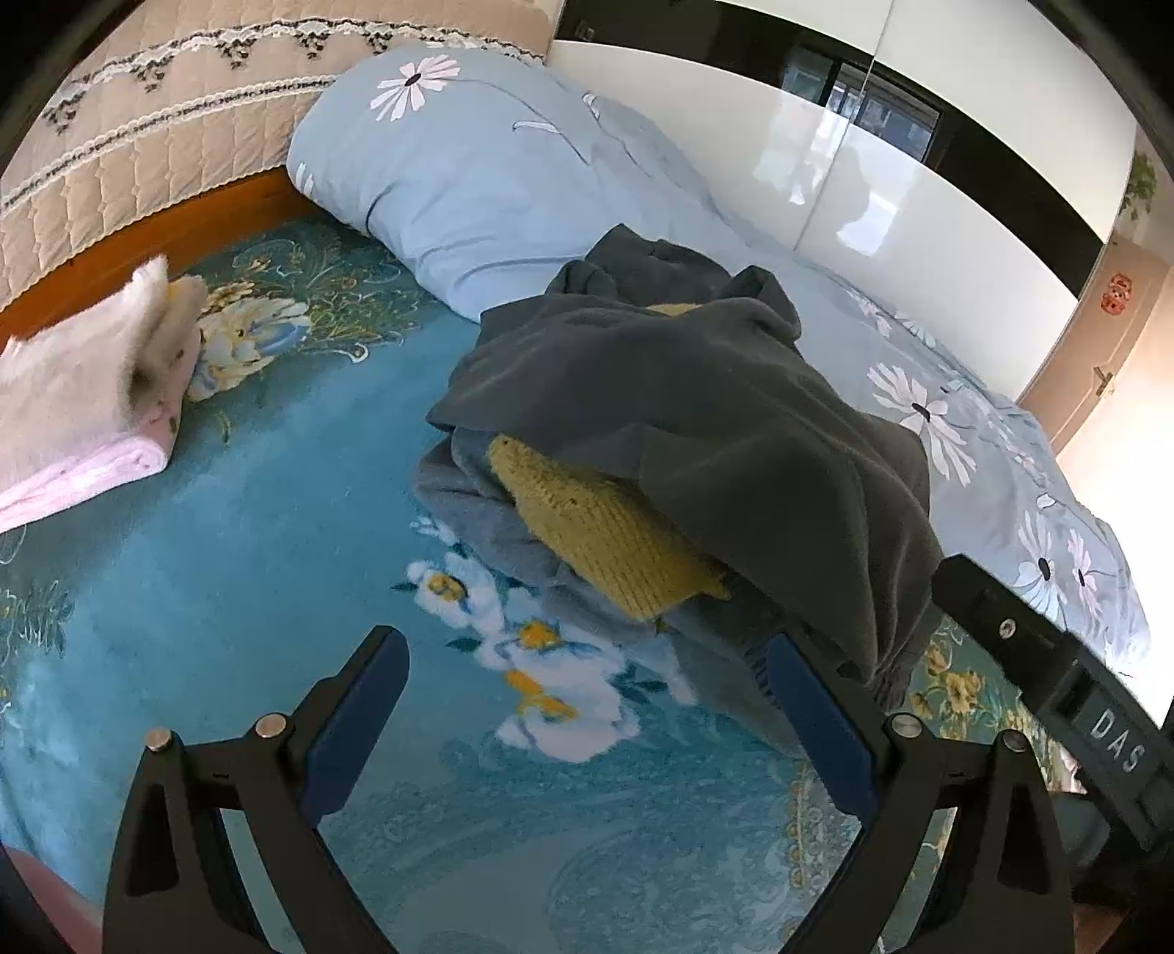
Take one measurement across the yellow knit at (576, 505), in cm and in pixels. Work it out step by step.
True size ≈ 13.4 cm
Edge pixels: (497, 436), (685, 601)
Size in pixels = sqrt((685 - 497)^2 + (601 - 436)^2) = 250 px
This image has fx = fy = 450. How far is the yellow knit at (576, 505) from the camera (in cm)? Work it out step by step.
Distance from the camera = focal length * true size / size in pixels = 450 * 13.4 / 250 = 24.1 cm
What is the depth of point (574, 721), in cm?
24.0
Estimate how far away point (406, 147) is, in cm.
45.1
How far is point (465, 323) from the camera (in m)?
0.479
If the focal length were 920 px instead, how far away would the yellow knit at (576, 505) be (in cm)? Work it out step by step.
Distance from the camera = focal length * true size / size in pixels = 920 * 13.4 / 250 = 49.3 cm
